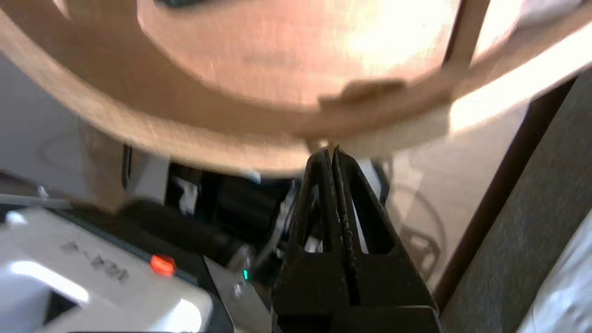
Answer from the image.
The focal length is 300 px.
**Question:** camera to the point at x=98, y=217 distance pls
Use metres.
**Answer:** 0.300 metres

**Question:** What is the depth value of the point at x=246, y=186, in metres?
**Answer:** 0.600 metres

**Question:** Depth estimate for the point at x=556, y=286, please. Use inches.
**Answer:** 15.3 inches

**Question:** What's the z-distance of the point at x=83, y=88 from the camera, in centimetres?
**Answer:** 17.4 centimetres

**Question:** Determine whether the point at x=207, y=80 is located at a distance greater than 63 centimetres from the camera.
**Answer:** No

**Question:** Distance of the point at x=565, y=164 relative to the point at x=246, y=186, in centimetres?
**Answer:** 52.6 centimetres

